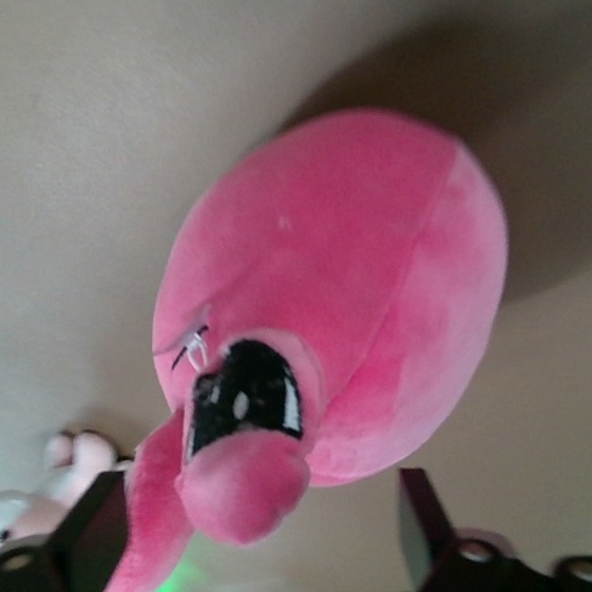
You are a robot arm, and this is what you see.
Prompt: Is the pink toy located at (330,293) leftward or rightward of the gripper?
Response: Right

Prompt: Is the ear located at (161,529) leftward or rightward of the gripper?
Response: Left

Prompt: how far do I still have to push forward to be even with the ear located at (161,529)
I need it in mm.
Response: 22 millimetres

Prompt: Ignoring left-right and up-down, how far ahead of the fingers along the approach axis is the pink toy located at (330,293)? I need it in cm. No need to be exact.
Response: 3 centimetres

